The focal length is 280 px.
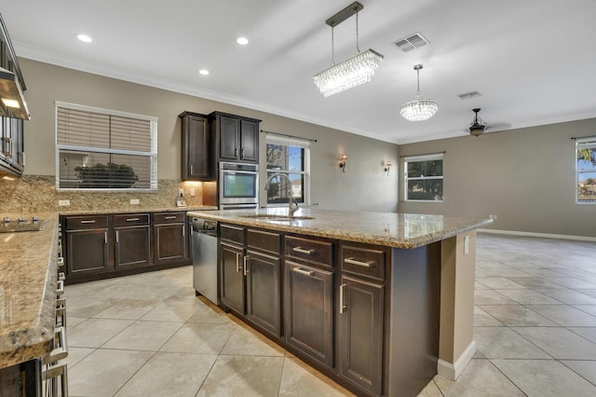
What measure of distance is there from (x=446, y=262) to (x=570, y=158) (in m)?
7.11

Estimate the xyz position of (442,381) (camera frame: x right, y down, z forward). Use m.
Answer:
(0.88, 1.12, 1.72)

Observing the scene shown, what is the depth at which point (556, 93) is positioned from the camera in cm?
499

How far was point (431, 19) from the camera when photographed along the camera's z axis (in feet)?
9.46

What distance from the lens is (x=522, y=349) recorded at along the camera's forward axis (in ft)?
6.77

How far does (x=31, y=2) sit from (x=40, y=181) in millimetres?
2017

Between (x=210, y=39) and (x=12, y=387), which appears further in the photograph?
(x=210, y=39)

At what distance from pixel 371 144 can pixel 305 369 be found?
24.2 ft

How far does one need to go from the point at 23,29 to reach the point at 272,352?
4.19 meters

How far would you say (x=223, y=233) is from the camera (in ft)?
8.38

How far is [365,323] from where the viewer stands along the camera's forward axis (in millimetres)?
1465

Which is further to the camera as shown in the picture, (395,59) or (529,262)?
(529,262)

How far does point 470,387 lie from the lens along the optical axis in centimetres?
167

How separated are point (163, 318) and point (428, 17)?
3881 millimetres

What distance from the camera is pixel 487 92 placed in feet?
16.3

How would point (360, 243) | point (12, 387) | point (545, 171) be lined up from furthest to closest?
point (545, 171)
point (360, 243)
point (12, 387)

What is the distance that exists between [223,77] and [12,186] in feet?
9.87

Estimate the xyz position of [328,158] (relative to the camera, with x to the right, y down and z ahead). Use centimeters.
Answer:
(76, -100, 709)

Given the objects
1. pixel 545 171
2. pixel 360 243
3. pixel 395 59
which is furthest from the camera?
pixel 545 171

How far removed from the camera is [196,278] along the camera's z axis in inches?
120

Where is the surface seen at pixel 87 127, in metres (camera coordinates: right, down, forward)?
(-2.95, -1.00, 3.94)

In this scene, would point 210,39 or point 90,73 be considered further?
point 90,73

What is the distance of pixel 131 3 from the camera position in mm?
2666
